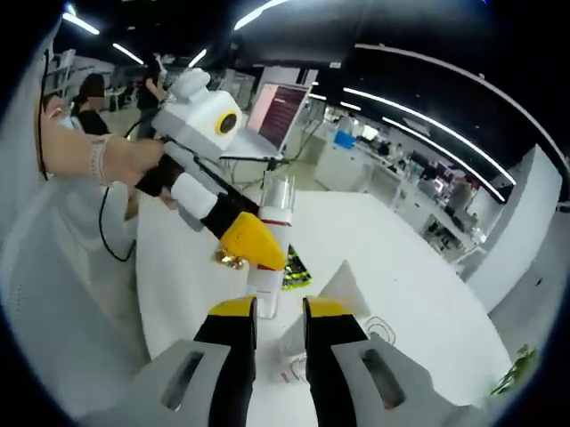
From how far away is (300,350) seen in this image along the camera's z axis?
0.651 feet

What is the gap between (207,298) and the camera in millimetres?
272

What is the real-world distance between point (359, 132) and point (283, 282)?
5.584 m

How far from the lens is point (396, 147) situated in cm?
452.8

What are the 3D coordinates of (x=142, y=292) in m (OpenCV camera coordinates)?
(-0.225, 0.126, 0.227)

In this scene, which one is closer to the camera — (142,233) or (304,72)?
(142,233)

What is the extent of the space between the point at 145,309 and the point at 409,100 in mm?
5108

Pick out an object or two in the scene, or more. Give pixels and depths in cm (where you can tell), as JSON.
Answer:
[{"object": "thin wire", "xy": [379, 329]}, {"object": "white folded sheet", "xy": [343, 284], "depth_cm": 16.0}]

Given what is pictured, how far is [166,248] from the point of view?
0.319 meters

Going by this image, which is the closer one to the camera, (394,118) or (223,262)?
(223,262)

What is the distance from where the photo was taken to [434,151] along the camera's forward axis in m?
3.643

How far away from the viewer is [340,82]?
412.7cm

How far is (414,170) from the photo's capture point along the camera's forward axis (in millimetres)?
4172

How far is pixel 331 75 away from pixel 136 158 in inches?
222.44

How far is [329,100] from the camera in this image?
458.5 centimetres

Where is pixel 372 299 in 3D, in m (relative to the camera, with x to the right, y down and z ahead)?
(0.218, 0.203, 0.383)

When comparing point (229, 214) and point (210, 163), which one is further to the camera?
point (210, 163)

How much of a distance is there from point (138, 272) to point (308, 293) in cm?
32.5
